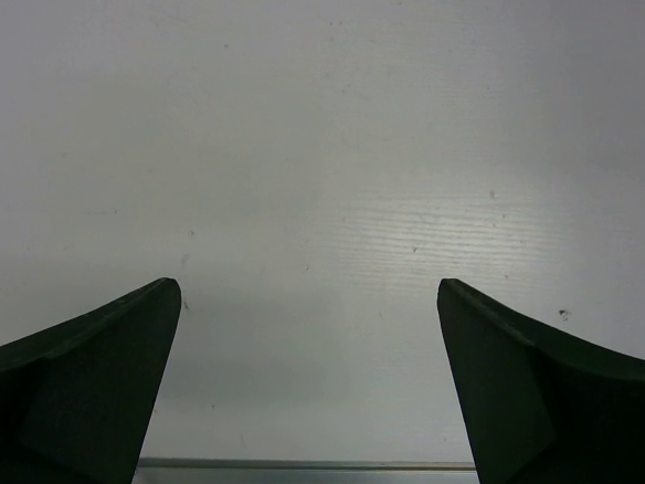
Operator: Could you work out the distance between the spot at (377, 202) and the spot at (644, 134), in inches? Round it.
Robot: 9 inches
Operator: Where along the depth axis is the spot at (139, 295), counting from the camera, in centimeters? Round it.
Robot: 12 centimeters
